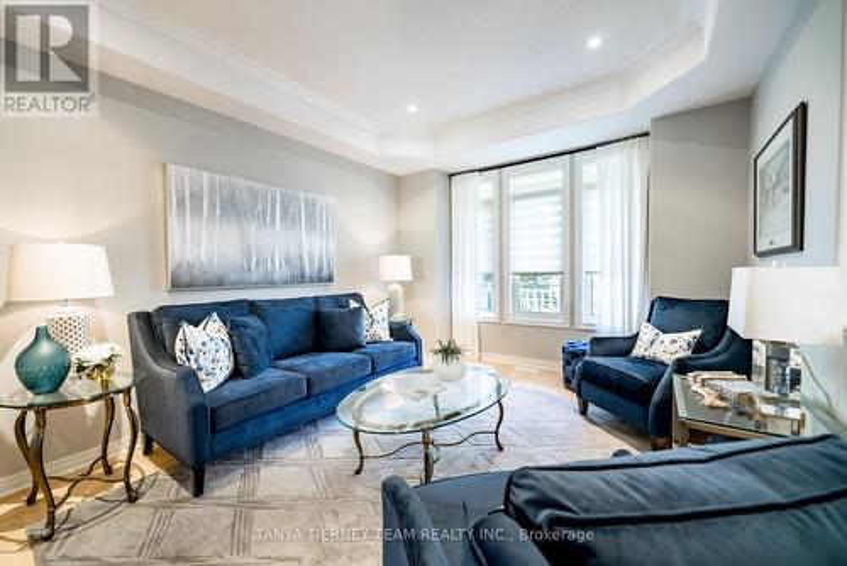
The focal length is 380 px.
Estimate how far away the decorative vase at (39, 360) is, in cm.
187.0
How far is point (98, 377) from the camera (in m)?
2.067
